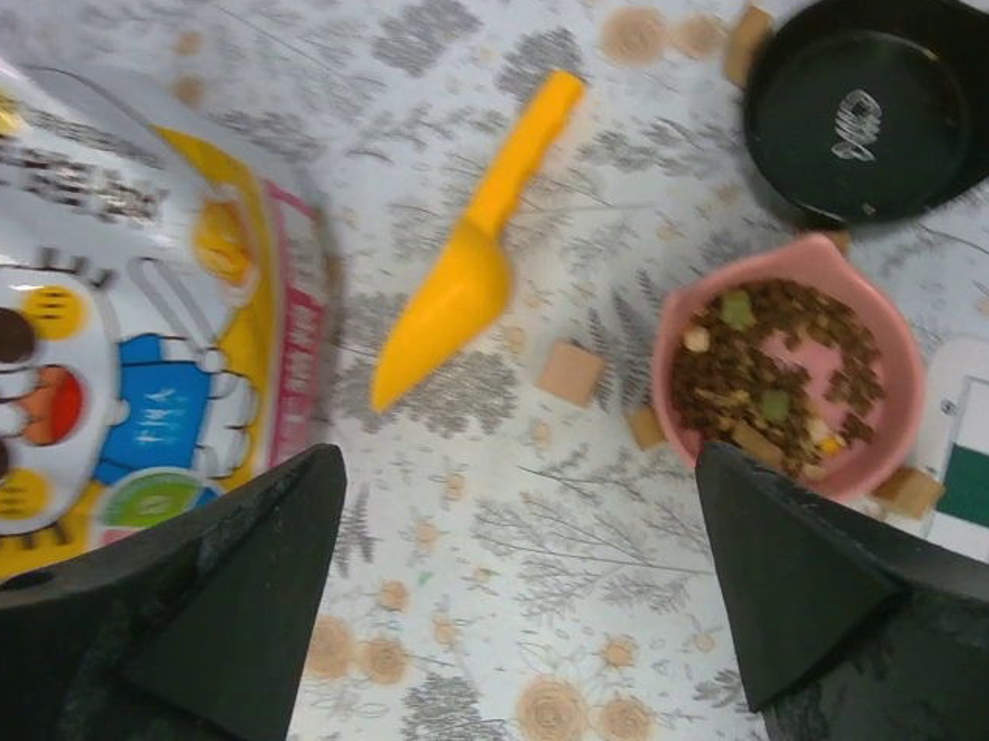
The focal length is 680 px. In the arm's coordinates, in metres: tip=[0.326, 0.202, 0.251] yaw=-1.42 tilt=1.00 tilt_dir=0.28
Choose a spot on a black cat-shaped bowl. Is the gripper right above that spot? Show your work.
Black cat-shaped bowl: at (882, 80)
Going straight down, the gripper lands at: (610, 454)
Error right in the image ≈ 0.155 m
Error up in the image ≈ 0.200 m
Image right, in the arm's axes = (cos(yaw), sin(yaw)) = (cos(-1.42), sin(-1.42)) = (0.150, -0.989)
Image up, in the arm's axes = (-sin(yaw), cos(yaw)) = (0.989, 0.150)
Move = error right × image right + error up × image up = 0.155 × (0.150, -0.989) + 0.200 × (0.989, 0.150) = (0.221, -0.123) m
Target = tip + move = (0.326, 0.202) + (0.221, -0.123) = (0.547, 0.079) m
Distance to move = √(0.221² + (-0.123)²) = 0.253 m
Lined up (within 0.02 m)? 0.253 ≥ 0.02, so no
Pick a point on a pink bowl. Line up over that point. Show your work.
Pink bowl: at (807, 262)
Going straight down, the gripper lands at: (610, 454)
Error right in the image ≈ 0.103 m
Error up in the image ≈ 0.093 m
Image right, in the arm's axes = (cos(yaw), sin(yaw)) = (cos(-1.42), sin(-1.42)) = (0.150, -0.989)
Image up, in the arm's axes = (-sin(yaw), cos(yaw)) = (0.989, 0.150)
Move = error right × image right + error up × image up = 0.103 × (0.150, -0.989) + 0.093 × (0.989, 0.150) = (0.107, -0.088) m
Target = tip + move = (0.326, 0.202) + (0.107, -0.088) = (0.433, 0.114) m
Distance to move = √(0.107² + (-0.088)²) = 0.139 m
Lined up already (within 0.02 m)? 0.139 ≥ 0.02, so no
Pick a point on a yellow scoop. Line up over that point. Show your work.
Yellow scoop: at (460, 301)
Going straight down, the gripper lands at: (610, 454)
Error right in the image ≈ -0.075 m
Error up in the image ≈ 0.083 m
Image right, in the arm's axes = (cos(yaw), sin(yaw)) = (cos(-1.42), sin(-1.42)) = (0.150, -0.989)
Image up, in the arm's axes = (-sin(yaw), cos(yaw)) = (0.989, 0.150)
Move = error right × image right + error up × image up = -0.075 × (0.150, -0.989) + 0.083 × (0.989, 0.150) = (0.071, 0.087) m
Target = tip + move = (0.326, 0.202) + (0.071, 0.087) = (0.397, 0.289) m
Distance to move = √(0.071² + 0.087²) = 0.112 m
Lined up already (within 0.02 m)? 0.112 ≥ 0.02, so no
